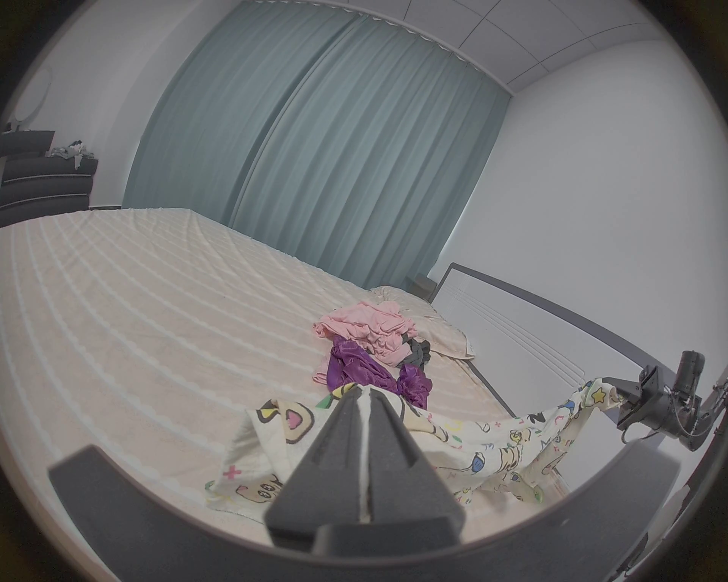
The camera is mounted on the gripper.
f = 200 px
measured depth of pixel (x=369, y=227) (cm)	152
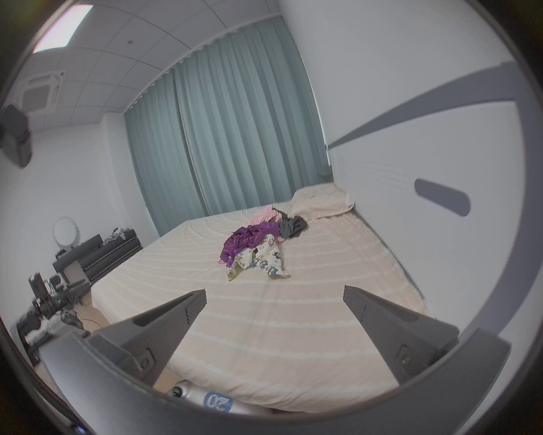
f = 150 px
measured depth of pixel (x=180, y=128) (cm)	170
